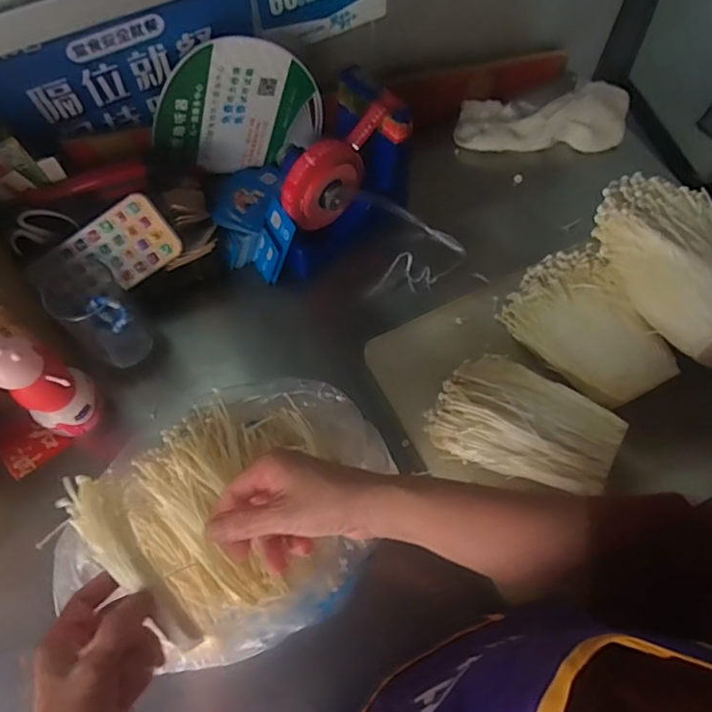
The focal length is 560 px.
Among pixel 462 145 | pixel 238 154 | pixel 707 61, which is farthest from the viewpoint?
pixel 707 61

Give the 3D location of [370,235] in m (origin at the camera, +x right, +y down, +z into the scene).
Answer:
(0.019, -0.153, 0.723)

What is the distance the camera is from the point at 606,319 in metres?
0.550

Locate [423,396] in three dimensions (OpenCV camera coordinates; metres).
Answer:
(0.090, 0.055, 0.742)

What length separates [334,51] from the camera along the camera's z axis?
0.672 m

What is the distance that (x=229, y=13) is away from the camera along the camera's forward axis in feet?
1.884

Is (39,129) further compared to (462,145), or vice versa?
(462,145)

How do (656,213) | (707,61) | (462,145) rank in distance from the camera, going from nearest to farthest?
(656,213)
(462,145)
(707,61)

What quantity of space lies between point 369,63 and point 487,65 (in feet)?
0.566

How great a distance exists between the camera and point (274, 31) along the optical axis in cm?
60.7

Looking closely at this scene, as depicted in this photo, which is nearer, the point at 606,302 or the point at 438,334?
the point at 606,302

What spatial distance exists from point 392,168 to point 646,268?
0.303 m

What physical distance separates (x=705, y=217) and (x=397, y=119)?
12.35 inches

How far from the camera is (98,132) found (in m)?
0.607

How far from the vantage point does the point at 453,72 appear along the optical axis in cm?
76.2

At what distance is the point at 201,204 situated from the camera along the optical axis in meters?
0.672

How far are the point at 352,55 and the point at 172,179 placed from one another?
0.852 feet

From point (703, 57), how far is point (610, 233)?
1.182 m

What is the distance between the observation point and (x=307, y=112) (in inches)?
26.23

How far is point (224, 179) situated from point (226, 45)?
0.529ft

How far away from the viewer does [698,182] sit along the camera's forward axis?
1.472 metres

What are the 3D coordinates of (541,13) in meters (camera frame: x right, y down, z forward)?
(0.237, -0.435, 0.731)
